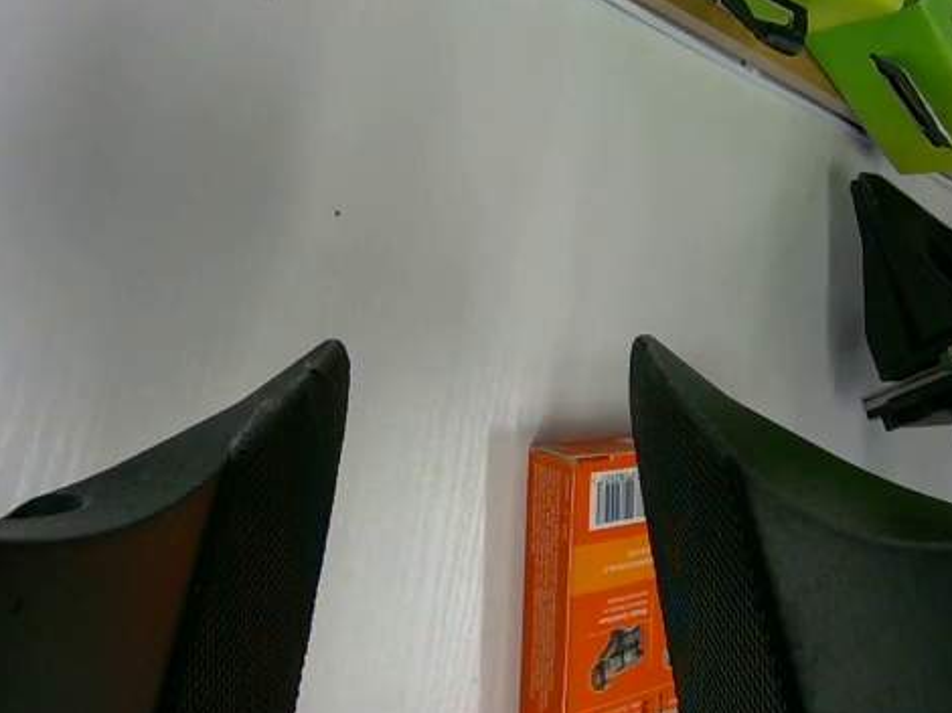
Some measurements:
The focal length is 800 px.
**Is the fingertip distance to the orange pack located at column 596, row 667 shorter than 0.3 m?**
yep

